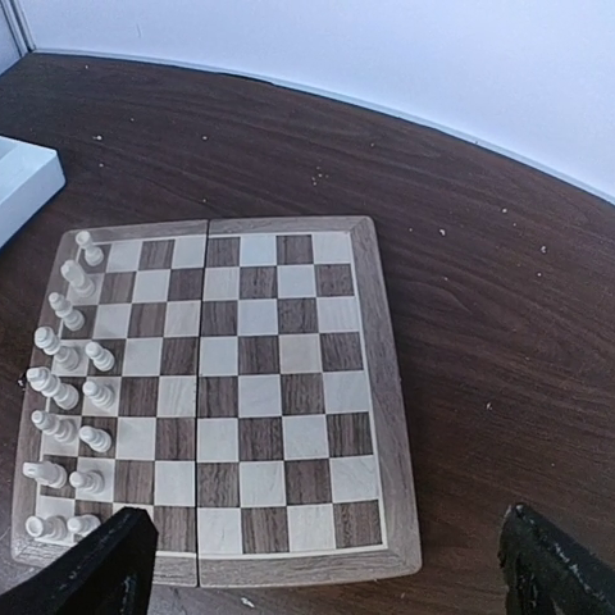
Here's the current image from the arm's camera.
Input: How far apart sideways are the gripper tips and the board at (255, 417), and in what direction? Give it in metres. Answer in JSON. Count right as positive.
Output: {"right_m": -0.044}
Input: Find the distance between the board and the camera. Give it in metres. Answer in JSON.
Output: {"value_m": 0.286}
